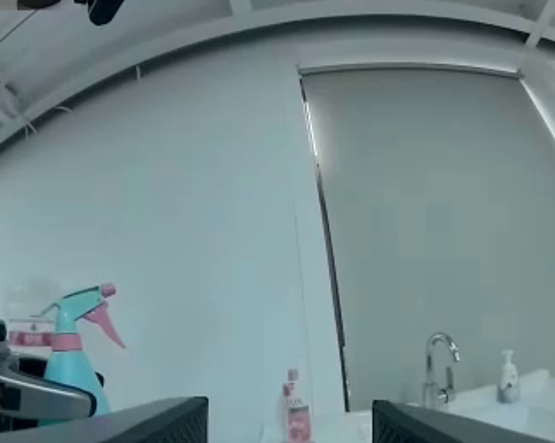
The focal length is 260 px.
In camera coordinates, point [252, 164] has a depth of 1071 mm.
In camera coordinates, the spray bottle located at [69, 335] has a depth of 199 mm.
In camera coordinates, point [340, 74] has a depth of 1483 mm.
In camera coordinates, point [119, 109] has a depth of 1465 mm.
In camera coordinates, point [423, 430] has a depth of 50 mm.
In camera coordinates, point [452, 407] has a depth of 543 mm.
